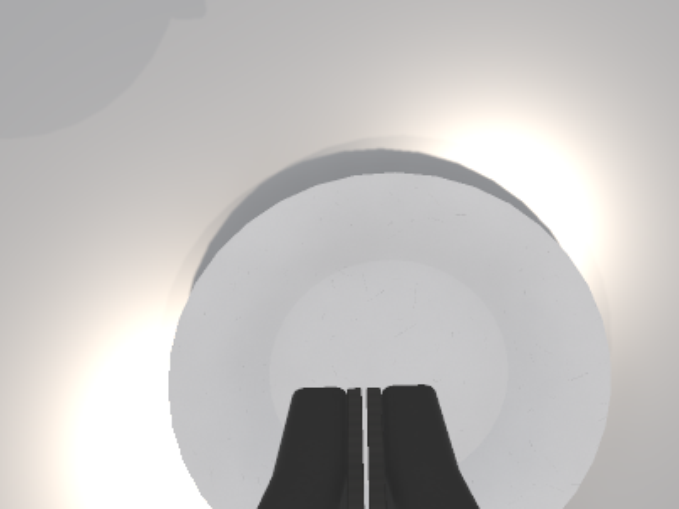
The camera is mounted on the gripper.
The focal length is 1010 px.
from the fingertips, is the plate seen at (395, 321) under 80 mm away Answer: No
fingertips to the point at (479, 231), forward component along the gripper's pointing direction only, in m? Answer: It's 0.173 m.
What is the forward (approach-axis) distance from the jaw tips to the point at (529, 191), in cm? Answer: 18.9 cm in the pointing direction.
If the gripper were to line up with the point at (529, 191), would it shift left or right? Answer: Should be right.
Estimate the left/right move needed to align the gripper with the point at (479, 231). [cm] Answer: From here, 4.1 cm right.
